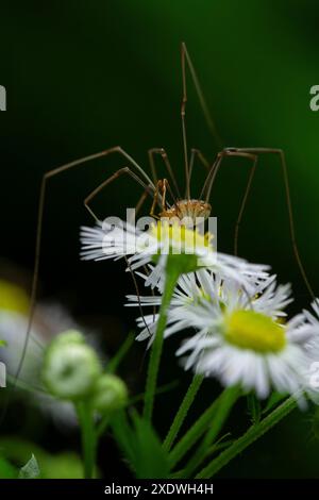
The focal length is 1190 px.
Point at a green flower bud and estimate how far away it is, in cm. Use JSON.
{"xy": [70, 367], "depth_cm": 9.7}
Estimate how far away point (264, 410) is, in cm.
11.4
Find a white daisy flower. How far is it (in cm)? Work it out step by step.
Location: (162, 249)
Opposite edges: (81, 236), (266, 268)
Size in pixels = √((266 − 81)² + (268 − 236)²) = 188 px
True size ≈ 1.9 cm
Distance from the camera = focal length × true size / size in pixels = 1190 × 1.9 / 188 = 12.0 cm
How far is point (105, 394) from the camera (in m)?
0.097
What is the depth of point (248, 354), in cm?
10.4
